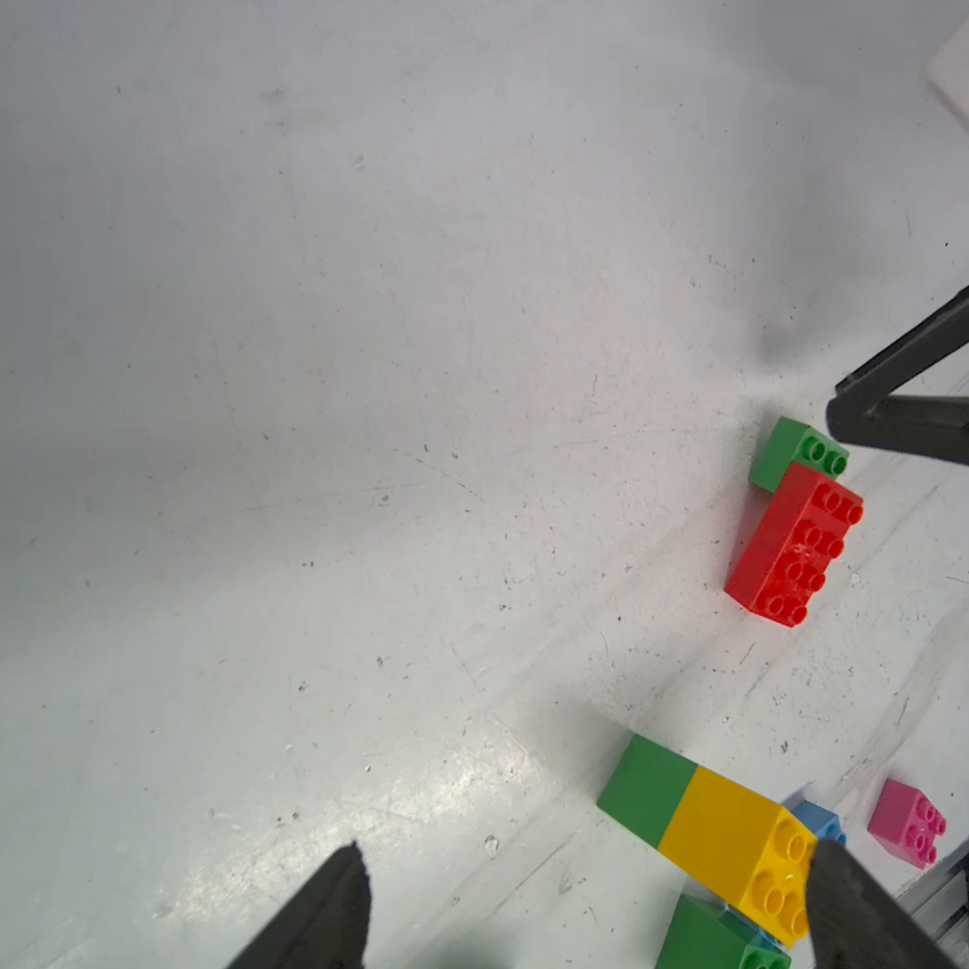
Could you estimate how far the yellow lego brick located at (x=738, y=843) is from the camera?
Answer:
0.191 m
remaining TCP advance to the attached green cube located at (x=650, y=779)?
Answer:
0.103 m
Would you say the yellow lego brick located at (x=738, y=843) is left or right of the gripper?
Answer:
Right
By how much, and which way, is the attached green cube located at (x=650, y=779) off to the side of the gripper?
Answer:
Right: 0.034 m
